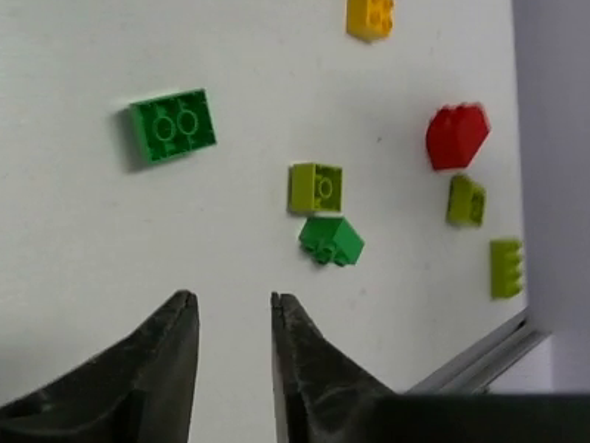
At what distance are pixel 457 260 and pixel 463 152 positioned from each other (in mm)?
121

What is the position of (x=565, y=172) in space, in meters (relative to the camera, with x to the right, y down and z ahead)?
(0.326, -0.059, 0.723)

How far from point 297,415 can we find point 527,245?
0.750 metres

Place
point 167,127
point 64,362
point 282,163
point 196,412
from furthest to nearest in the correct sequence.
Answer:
point 282,163 → point 196,412 → point 167,127 → point 64,362

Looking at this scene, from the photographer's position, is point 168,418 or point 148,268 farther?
point 148,268

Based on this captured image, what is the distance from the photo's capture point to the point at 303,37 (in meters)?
0.413

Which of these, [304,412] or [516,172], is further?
[516,172]

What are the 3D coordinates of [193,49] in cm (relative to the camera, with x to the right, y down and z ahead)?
(-6.0, -10.1, 34.1)

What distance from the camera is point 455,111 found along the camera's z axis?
54.5 cm

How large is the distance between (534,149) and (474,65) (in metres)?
0.188

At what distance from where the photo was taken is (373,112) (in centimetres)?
47.8

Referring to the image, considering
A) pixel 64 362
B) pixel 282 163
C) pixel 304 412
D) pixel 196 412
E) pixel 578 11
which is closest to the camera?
pixel 304 412

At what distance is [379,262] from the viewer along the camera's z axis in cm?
48.8

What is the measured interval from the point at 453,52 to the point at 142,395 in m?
0.555

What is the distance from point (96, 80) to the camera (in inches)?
11.58

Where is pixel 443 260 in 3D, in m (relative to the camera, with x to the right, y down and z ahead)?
(0.142, 0.038, 0.570)

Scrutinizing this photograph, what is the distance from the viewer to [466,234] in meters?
0.606

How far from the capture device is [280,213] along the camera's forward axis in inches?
15.71

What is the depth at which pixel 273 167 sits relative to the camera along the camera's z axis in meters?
0.393

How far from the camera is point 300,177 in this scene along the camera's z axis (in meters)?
0.395

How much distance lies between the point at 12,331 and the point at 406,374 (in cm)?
36.2

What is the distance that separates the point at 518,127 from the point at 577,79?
8.6 centimetres

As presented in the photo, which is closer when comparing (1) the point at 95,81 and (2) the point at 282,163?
(1) the point at 95,81
